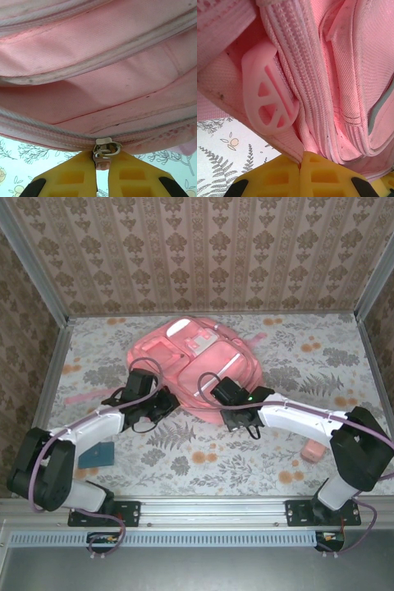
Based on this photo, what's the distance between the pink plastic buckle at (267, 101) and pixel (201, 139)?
9.3 cm
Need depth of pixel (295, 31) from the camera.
6.2 cm
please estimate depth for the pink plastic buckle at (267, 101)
6.7 cm
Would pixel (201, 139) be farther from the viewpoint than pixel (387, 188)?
no
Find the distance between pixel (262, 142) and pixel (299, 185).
11.5 cm
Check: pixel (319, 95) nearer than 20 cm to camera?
yes
